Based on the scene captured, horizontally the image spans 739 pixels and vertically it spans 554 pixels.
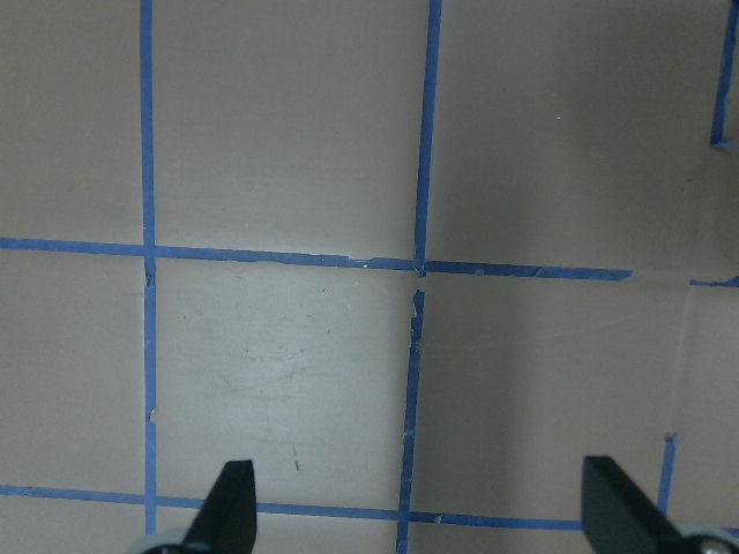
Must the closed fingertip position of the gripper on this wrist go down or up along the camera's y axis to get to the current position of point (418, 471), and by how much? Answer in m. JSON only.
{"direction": "down", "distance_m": 0.122}

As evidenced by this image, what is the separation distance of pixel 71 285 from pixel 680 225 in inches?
21.16

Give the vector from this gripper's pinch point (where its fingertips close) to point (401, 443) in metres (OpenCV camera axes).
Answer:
(0.014, 0.095, 0.334)

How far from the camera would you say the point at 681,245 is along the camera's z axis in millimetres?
463

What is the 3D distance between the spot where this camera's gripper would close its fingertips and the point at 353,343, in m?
0.32

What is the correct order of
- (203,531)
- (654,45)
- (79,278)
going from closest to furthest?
(203,531) → (654,45) → (79,278)

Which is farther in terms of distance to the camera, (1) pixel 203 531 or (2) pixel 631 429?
(2) pixel 631 429

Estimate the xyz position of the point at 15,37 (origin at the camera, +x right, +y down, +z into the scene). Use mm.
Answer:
(-300, -203, 447)

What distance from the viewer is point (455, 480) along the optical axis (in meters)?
0.50

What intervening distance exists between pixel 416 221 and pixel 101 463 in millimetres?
371

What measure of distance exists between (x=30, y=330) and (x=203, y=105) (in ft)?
0.85

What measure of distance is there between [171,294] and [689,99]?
47.4 centimetres

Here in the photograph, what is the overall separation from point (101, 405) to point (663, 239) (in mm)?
526

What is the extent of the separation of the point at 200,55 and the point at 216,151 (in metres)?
0.08

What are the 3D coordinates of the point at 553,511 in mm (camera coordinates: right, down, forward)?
(170, 218, 502)

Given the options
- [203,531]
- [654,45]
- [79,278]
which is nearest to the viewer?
[203,531]

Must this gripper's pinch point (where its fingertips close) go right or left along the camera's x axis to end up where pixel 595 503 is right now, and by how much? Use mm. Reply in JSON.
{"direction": "right", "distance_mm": 44}

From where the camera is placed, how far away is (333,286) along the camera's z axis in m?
0.47

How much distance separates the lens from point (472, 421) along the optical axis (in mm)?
490

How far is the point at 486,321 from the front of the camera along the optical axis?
0.48 meters

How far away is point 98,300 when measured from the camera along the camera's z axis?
1.574 ft

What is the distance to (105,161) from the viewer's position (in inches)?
18.16

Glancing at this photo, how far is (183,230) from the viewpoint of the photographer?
0.47 metres

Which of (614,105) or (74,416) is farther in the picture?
(74,416)

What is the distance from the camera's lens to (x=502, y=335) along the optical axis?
1.568 feet

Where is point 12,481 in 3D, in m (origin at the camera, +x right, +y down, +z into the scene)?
(-0.344, 0.194, 0.508)

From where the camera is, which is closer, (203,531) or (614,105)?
(203,531)
